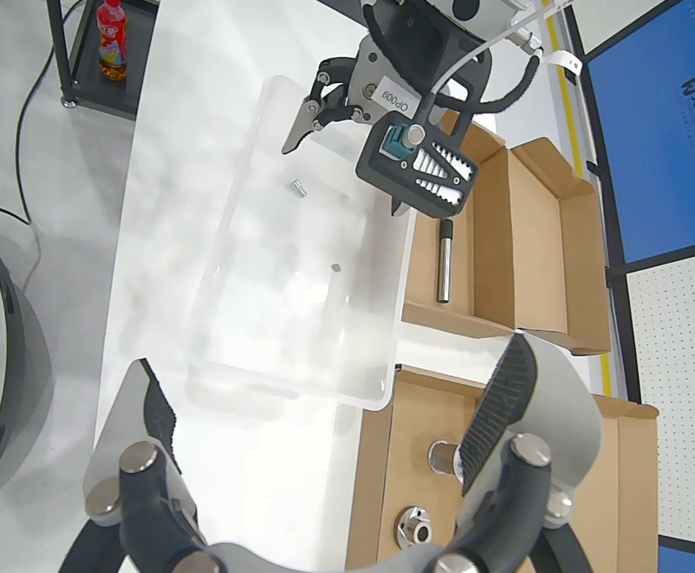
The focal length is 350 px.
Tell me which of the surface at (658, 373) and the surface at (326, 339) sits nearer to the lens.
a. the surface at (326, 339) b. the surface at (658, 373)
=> a
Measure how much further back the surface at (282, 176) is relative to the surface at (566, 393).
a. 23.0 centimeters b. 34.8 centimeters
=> b
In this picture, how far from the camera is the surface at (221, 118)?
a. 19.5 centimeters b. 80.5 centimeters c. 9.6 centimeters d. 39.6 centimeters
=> d
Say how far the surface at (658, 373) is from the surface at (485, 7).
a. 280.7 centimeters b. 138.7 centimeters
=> b
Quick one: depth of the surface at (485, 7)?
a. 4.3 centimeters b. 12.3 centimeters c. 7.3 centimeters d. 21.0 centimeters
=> d
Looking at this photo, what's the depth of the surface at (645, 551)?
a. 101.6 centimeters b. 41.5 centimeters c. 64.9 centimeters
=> b
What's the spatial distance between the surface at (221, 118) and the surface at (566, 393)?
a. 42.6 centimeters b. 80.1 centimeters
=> a
